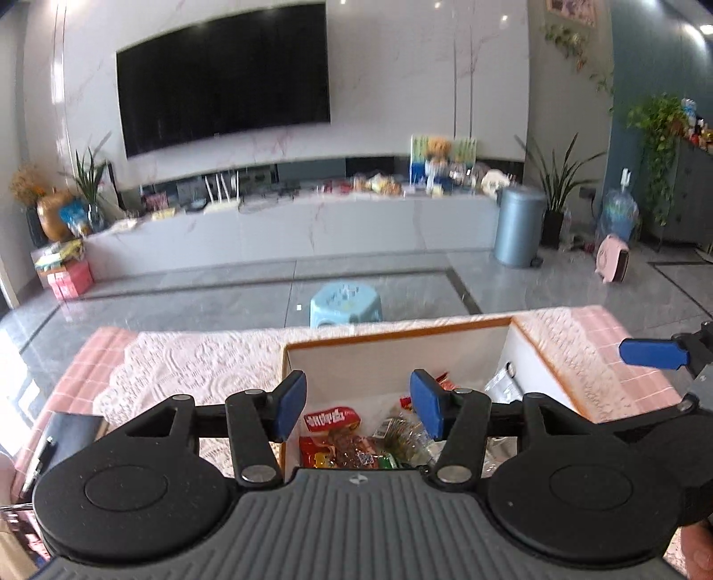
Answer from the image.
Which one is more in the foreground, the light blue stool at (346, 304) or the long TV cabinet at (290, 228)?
The light blue stool.
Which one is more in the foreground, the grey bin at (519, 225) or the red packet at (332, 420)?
The red packet.
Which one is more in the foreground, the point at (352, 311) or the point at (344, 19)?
The point at (352, 311).
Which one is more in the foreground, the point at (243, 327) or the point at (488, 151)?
The point at (243, 327).
